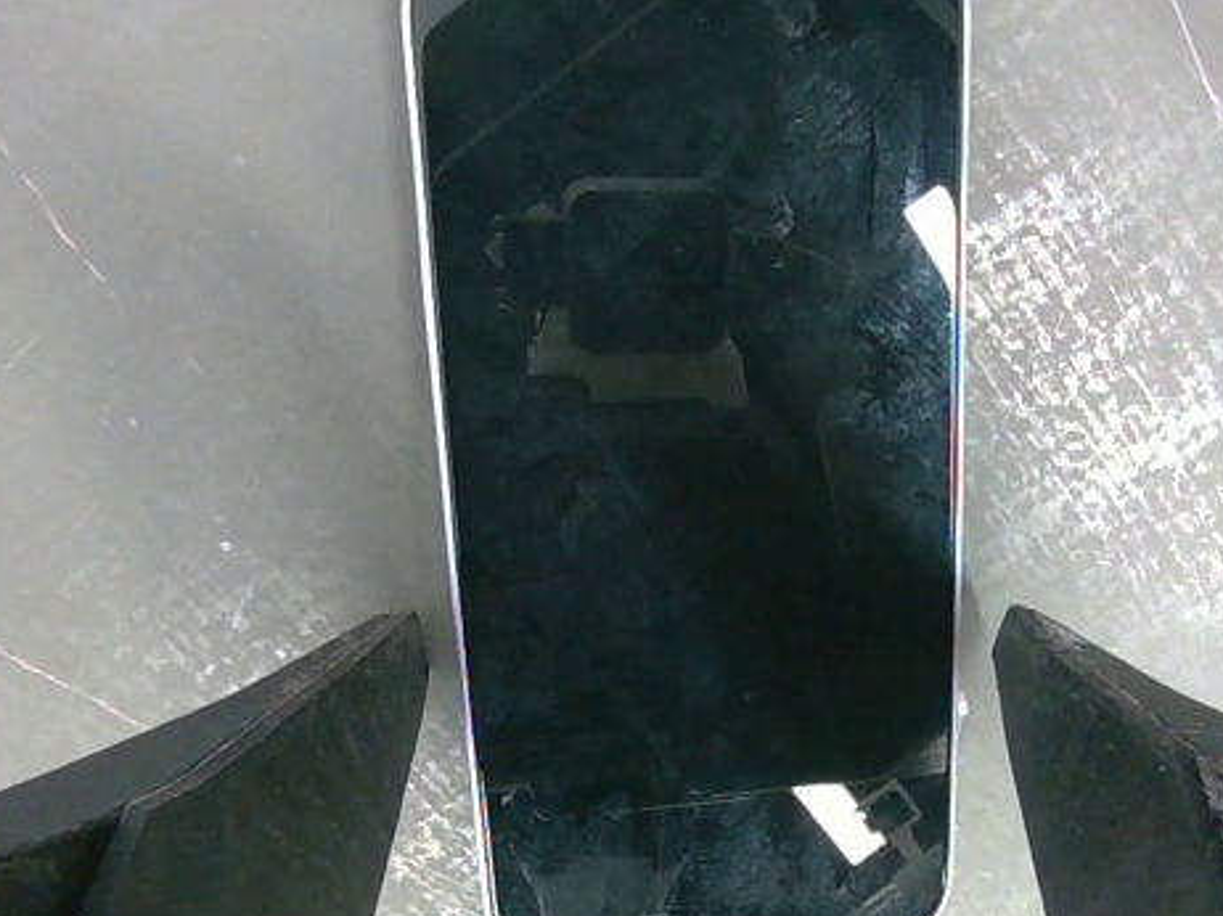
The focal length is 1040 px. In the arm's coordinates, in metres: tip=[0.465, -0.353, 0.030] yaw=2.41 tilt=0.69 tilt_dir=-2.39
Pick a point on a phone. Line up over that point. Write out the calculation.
Phone: at (689, 120)
Spot straight below the gripper: (705, 640)
Offset right in the picture: about -0.002 m
Offset up in the picture: about 0.071 m
Picture right, in the arm's axes = (cos(yaw), sin(yaw)) = (cos(2.41), sin(2.41)) = (-0.744, 0.668)
Picture up, in the arm's axes = (-sin(yaw), cos(yaw)) = (-0.668, -0.744)
Move = offset right * picture right + offset up * picture up = -0.002 * (-0.744, 0.668) + 0.071 * (-0.668, -0.744) = (-0.046, -0.054) m
New position = tip + move = (0.465, -0.353) + (-0.046, -0.054) = (0.419, -0.407) m
Length of the move = sqrt((-0.046)^2 + (-0.054)^2) = 0.071 m
Lined up to begin with (within 0.02 m)? 0.071 >= 0.02, so no
